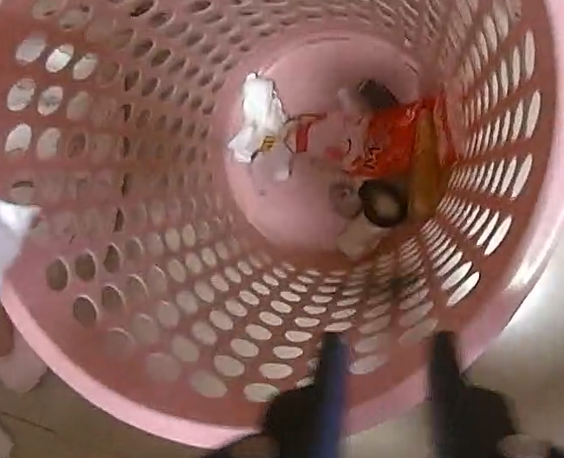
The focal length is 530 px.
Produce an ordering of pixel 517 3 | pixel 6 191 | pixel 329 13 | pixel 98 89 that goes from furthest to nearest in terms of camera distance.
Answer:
1. pixel 329 13
2. pixel 98 89
3. pixel 6 191
4. pixel 517 3

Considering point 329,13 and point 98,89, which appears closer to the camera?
point 98,89

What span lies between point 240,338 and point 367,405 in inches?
4.02

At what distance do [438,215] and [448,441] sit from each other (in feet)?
0.76

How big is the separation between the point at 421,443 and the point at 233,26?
32.2 cm

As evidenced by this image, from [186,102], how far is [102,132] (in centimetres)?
8.1

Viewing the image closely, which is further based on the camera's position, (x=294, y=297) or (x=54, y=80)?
(x=294, y=297)

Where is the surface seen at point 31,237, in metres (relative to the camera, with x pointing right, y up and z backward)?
(-0.110, -0.004, -0.214)

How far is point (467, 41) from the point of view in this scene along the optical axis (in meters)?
0.23

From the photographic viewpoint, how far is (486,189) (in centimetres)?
21.0

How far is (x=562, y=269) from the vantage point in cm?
32.5

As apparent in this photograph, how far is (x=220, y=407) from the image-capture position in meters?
0.18

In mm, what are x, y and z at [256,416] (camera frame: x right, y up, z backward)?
(-10, -63, -173)

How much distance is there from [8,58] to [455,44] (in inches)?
8.57

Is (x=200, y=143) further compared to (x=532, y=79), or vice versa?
(x=200, y=143)

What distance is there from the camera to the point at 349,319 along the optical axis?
0.24 metres

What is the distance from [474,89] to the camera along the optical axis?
0.25 metres

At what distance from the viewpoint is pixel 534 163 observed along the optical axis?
146 mm

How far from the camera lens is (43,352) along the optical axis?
188mm

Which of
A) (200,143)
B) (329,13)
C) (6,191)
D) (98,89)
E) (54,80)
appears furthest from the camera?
(200,143)

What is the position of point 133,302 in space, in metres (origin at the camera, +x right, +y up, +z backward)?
(-0.070, -0.034, -0.239)

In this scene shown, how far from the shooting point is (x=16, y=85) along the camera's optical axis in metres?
0.21

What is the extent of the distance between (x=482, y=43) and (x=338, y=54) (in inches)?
6.49
